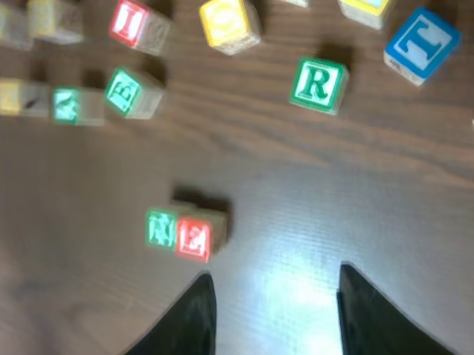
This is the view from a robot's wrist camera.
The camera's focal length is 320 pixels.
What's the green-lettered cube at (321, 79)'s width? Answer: 32 mm.
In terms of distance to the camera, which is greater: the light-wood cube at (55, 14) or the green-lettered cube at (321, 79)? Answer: The light-wood cube.
